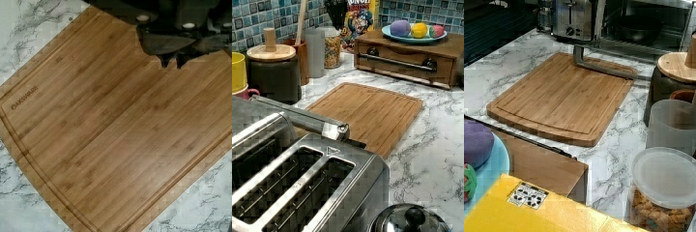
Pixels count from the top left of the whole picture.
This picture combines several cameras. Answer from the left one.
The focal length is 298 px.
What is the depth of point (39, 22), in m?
0.46
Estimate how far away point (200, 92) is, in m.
0.42
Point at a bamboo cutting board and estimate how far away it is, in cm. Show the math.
Location: (114, 134)
Opposite edges: (55, 38), (190, 184)
Apparent span = √((190 − 55)² + (184 − 38)²) = 199 px
Actual span ≈ 28.8 cm
Depth = focal length × actual span ÷ apparent span = 298 × 28.8 ÷ 199 = 43.1 cm
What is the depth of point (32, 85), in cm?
44.7
